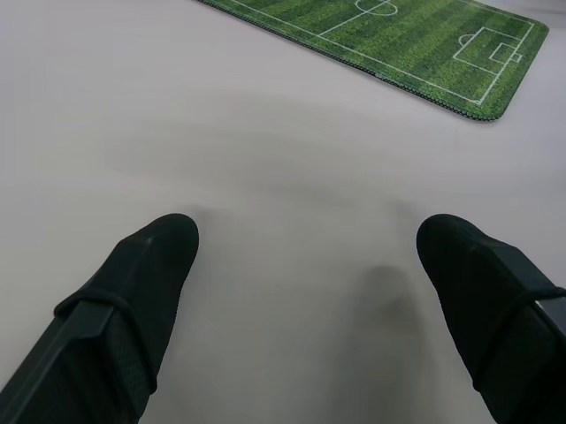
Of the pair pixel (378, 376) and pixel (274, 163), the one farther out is pixel (274, 163).
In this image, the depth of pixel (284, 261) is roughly 11.2 cm.
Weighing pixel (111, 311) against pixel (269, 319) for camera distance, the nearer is pixel (111, 311).
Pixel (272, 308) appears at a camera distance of 10.1 cm.
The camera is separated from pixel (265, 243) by 11.6 cm.
